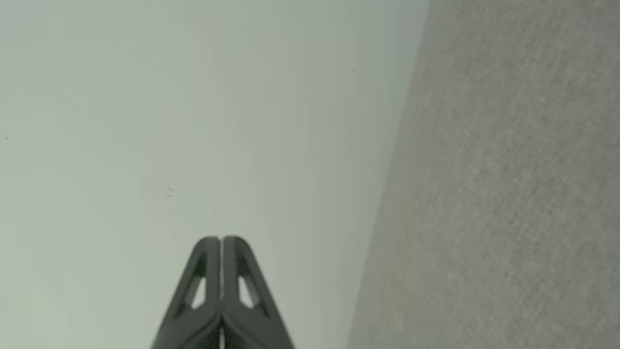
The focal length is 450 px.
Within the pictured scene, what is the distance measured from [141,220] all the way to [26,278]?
0.246 meters

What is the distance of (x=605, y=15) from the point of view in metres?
0.191

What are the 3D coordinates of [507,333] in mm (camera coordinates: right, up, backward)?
(95, -78, -233)

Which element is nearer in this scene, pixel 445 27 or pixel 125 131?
pixel 445 27

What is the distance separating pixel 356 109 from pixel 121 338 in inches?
22.70

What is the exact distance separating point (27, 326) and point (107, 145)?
420 mm

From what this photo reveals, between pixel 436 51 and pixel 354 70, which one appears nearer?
pixel 436 51

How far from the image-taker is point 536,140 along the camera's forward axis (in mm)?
223

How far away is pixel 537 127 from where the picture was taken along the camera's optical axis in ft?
0.730

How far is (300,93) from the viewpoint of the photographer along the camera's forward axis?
587mm

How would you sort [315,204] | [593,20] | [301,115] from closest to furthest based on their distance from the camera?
1. [593,20]
2. [301,115]
3. [315,204]

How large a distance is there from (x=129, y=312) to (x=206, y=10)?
52.0 centimetres

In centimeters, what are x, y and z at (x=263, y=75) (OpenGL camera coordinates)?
(-5.9, 12.2, -56.9)

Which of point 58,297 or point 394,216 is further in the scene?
point 58,297

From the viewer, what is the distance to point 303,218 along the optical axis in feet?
2.224

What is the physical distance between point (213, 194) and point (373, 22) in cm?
29.9

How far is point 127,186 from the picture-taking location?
616 mm

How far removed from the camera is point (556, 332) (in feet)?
0.665

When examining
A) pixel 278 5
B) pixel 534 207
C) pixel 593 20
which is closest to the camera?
pixel 593 20

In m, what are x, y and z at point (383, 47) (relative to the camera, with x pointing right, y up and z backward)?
(0.081, 0.148, -0.572)

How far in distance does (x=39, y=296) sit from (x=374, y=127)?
0.613 m

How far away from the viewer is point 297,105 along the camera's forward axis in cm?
59.3

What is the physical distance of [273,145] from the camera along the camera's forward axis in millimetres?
615
